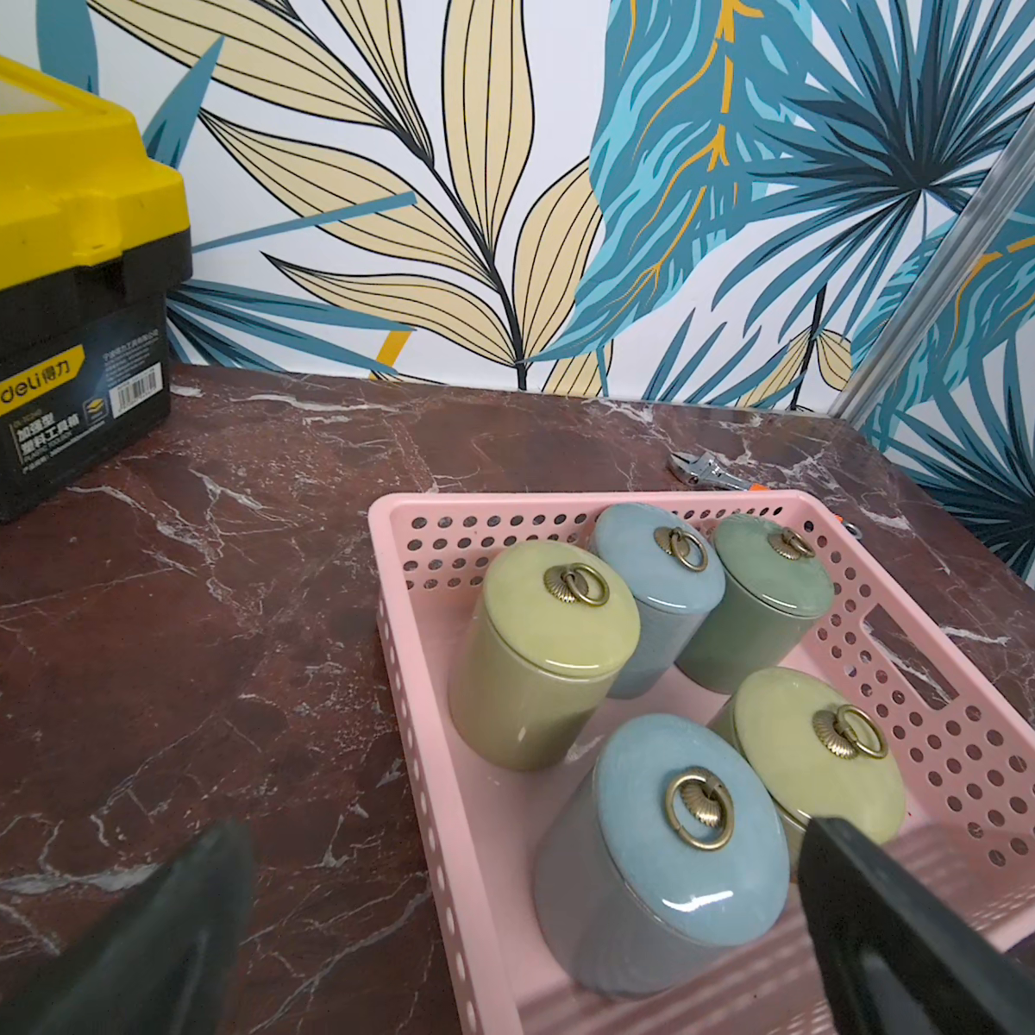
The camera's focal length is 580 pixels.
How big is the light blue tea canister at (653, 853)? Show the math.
Physical size ≈ 11.1 cm
Edge pixels: (540, 925), (763, 785)
Size in the image = √((763 − 540)² + (925 − 785)²) = 263 px
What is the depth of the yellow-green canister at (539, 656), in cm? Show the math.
Physical size ≈ 7.0 cm
Edge pixels: (467, 631), (611, 682)
Size in the image = √((611 − 467)² + (682 − 631)²) = 153 px
Depth = focal length × physical size / size in the image = 580 × 7.0 / 153 = 26.5 cm
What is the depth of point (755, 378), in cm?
77.4
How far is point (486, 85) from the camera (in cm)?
45.3
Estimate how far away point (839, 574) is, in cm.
42.0
